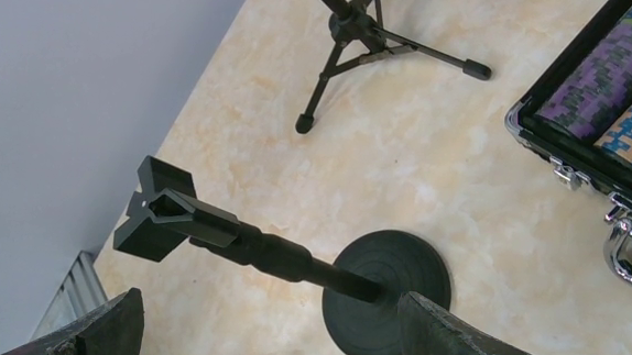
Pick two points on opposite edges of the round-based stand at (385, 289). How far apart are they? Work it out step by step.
Physical span ≈ 10.9 cm
Opposite edges: (339, 347), (425, 242)
Span in the image = √((425 - 339)² + (347 - 242)²) = 136 px
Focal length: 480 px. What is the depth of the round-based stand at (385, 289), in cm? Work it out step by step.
Depth = focal length · physical span / span in the image = 480 · 10.9 / 136 = 38.5 cm
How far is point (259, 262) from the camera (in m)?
0.280
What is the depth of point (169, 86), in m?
0.741
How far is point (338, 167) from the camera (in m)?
0.463
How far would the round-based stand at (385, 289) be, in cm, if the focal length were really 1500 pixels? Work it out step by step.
Depth = focal length · physical span / span in the image = 1500 · 10.9 / 136 = 120.2 cm
